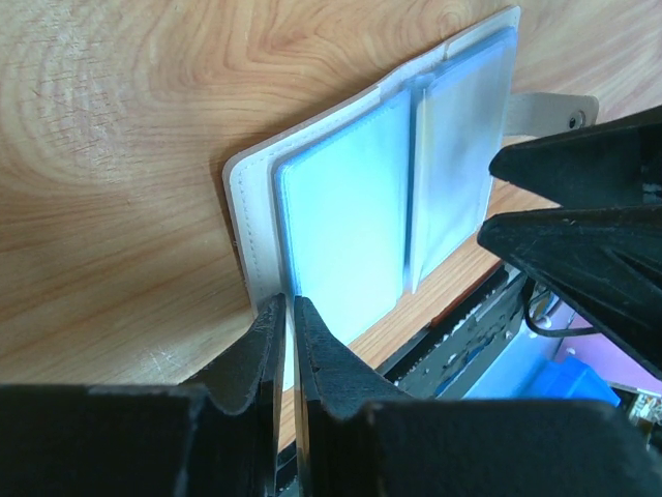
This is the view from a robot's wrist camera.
The flat light-blue folding card holder located at (342, 238) lies ahead of the gripper tips, along the gripper axis, by 2.1 centimetres.
Relative to my fingers, the flat light-blue folding card holder located at (342, 238) is on my right.
